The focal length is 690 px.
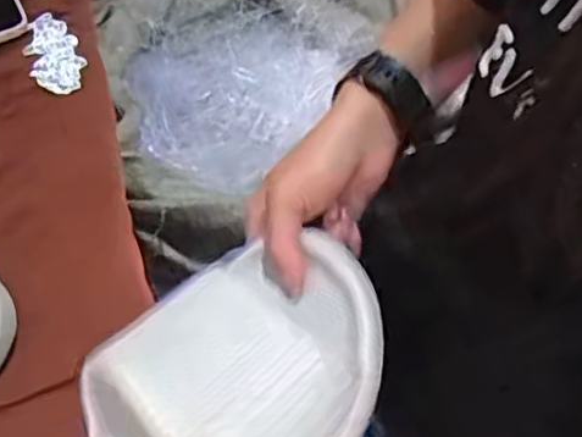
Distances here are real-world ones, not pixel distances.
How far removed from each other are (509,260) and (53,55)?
0.422 meters

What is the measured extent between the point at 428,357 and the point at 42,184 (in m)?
0.320

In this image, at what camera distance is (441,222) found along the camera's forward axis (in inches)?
14.50

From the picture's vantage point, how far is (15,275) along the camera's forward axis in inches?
19.82

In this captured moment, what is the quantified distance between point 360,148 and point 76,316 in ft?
0.853

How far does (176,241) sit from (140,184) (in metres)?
0.084

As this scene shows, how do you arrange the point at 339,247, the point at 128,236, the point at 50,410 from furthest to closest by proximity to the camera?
the point at 128,236, the point at 50,410, the point at 339,247

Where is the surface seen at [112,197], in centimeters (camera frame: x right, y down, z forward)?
(-14.6, -1.7, 54.9)

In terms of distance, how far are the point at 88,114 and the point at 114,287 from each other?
0.494 feet

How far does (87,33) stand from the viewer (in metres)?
0.592

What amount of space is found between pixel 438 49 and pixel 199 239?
47.8 cm

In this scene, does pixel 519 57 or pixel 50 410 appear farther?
pixel 50 410

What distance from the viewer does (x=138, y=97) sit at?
909 mm

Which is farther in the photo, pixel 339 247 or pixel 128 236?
pixel 128 236

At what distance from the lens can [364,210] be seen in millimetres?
435

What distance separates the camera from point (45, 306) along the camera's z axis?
51.0 cm

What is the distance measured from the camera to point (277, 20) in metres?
1.096

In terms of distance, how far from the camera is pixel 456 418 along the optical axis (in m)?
0.393

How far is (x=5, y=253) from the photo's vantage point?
0.507 m

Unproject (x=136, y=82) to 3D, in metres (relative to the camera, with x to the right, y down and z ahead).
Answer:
(-0.215, -0.188, 0.926)

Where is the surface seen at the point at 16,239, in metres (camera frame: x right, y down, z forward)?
(-0.212, 0.017, 0.512)

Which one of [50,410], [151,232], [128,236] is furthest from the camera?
[151,232]

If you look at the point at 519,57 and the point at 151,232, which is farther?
the point at 151,232
